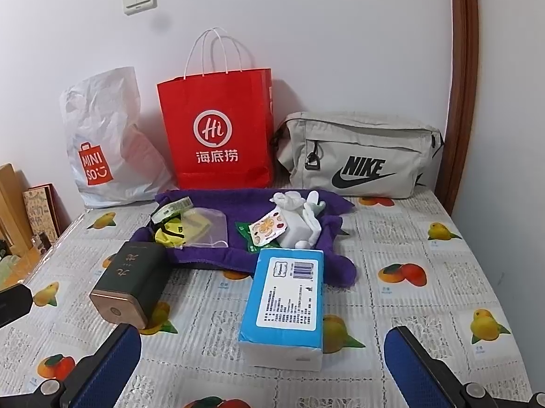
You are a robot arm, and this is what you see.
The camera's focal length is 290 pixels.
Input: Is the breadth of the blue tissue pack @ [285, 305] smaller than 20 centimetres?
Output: Yes.
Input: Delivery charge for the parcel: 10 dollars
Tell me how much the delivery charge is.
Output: The delivery charge is 10 dollars.
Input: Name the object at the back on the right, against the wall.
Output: A pale Nike bag
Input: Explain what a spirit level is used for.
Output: A spirit level is used to check whether a surface is perfectly horizontal or vertical.
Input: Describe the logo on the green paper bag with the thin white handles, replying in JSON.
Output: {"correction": "the paper bag is red, not green", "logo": "a white circle with 'Hi' inside, above Chinese characters"}
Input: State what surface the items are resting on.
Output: A table with a fruit-print cloth
